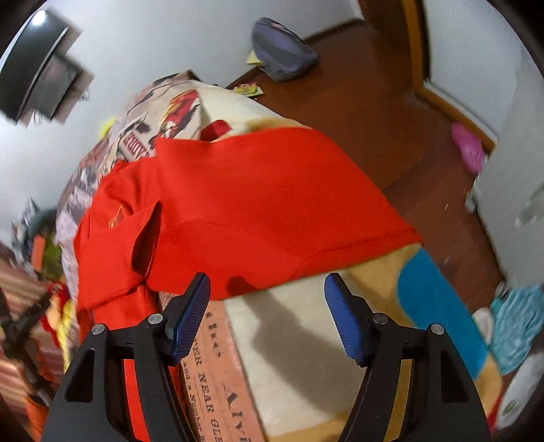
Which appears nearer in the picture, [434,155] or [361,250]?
[361,250]

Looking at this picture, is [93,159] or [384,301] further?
[93,159]

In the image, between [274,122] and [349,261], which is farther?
[274,122]

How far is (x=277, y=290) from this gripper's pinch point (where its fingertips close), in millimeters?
11

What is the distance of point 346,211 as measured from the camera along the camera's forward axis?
0.146 m

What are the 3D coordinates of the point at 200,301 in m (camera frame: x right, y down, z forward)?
(-0.032, 0.037, 0.094)

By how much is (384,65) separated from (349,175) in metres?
1.201

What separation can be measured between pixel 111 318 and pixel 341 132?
2.972 ft

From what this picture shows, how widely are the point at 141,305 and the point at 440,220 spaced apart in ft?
2.456

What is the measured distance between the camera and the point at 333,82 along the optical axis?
877mm

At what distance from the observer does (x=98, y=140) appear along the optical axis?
1.026 meters

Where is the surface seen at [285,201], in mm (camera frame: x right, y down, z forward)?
(15, -18, 156)

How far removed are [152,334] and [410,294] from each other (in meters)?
0.143

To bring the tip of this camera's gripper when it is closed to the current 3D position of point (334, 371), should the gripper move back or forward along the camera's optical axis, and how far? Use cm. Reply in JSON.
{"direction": "back", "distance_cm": 3.2}

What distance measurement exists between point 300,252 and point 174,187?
129 mm

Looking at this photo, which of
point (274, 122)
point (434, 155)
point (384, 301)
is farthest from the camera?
point (434, 155)

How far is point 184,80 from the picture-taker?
19.76 inches

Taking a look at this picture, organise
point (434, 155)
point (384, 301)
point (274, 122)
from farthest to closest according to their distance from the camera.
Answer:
point (434, 155), point (274, 122), point (384, 301)

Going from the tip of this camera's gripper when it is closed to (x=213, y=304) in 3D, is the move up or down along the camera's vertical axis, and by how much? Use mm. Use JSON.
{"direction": "down", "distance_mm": 24}

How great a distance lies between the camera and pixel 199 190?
17.1 cm

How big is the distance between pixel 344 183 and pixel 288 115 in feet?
2.981

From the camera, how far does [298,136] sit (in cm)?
19.6

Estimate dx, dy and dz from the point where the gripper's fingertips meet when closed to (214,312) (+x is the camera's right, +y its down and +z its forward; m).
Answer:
(-0.040, 0.030, 0.015)

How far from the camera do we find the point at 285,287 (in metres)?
0.134

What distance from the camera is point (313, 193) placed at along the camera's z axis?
15.7cm

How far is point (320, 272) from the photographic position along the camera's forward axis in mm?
129

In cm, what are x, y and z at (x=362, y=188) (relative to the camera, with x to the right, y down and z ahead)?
(8.0, -3.0, 15.9)
